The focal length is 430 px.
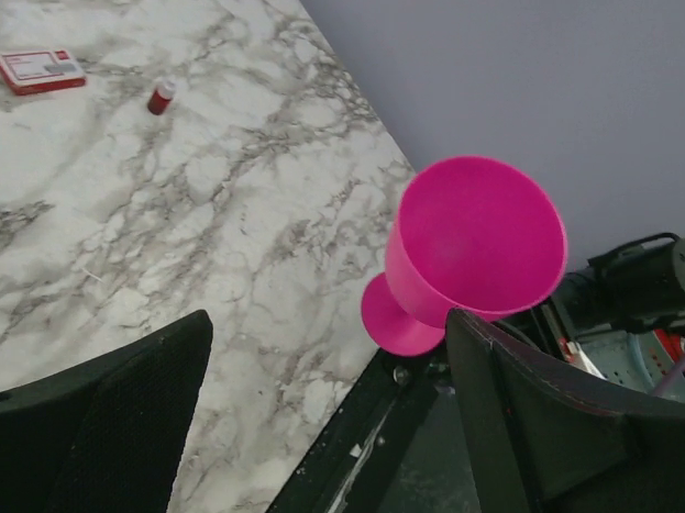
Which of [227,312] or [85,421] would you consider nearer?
[85,421]

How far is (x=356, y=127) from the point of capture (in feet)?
2.48

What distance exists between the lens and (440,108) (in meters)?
0.79

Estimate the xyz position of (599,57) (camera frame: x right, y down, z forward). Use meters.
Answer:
(0.375, -0.290, 0.621)

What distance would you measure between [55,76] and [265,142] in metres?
0.25

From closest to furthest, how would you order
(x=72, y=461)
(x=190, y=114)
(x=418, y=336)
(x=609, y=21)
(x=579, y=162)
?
(x=72, y=461)
(x=418, y=336)
(x=190, y=114)
(x=609, y=21)
(x=579, y=162)

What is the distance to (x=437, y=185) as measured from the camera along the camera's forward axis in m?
0.23

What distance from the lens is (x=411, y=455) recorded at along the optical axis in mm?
597

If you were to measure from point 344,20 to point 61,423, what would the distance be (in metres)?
0.86

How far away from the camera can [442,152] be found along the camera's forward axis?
82.8cm

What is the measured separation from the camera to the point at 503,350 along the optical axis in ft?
0.33

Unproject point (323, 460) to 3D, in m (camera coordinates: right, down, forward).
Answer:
(-0.022, 0.246, 0.512)

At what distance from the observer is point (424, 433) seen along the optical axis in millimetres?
627

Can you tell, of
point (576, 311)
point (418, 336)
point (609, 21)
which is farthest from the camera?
point (609, 21)

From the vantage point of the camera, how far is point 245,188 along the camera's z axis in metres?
0.57

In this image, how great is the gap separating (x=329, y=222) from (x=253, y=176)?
0.428 ft

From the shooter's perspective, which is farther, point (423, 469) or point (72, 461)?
point (423, 469)

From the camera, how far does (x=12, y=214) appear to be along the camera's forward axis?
0.39 metres

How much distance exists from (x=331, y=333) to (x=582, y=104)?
52.2cm

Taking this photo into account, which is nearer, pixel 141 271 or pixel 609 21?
pixel 141 271

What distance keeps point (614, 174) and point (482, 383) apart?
0.73m

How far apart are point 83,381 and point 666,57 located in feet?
2.50

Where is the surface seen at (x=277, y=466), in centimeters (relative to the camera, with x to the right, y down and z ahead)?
(-7.2, 23.4, 47.5)
